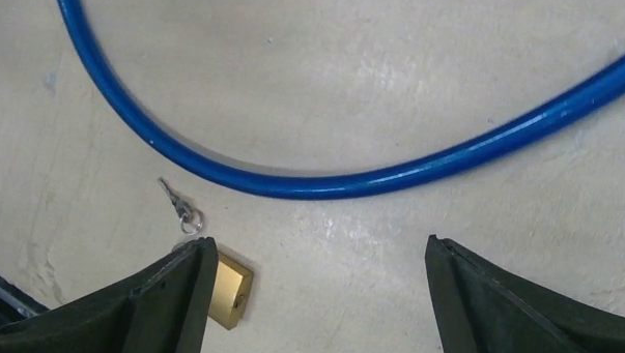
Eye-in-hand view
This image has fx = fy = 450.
Tell me: the point at [539, 167] or the point at [331, 170], which is nearer the camera?
[A] the point at [331, 170]
[B] the point at [539, 167]
[B] the point at [539, 167]
How far is the point at [287, 198] from me, looking through this camera?
[A] 0.23 meters
[B] 0.13 meters
[A] 0.23 meters
If I'm looking through this camera, how far away is the point at [187, 200]?
[A] 0.58 meters
[B] 0.06 meters
[C] 0.13 meters
[D] 0.27 meters
[D] 0.27 meters
Let me know the depth of the point at [26, 306].
[A] 0.61 meters
[B] 1.54 meters
[C] 0.38 meters
[D] 0.97 meters
[C] 0.38 meters
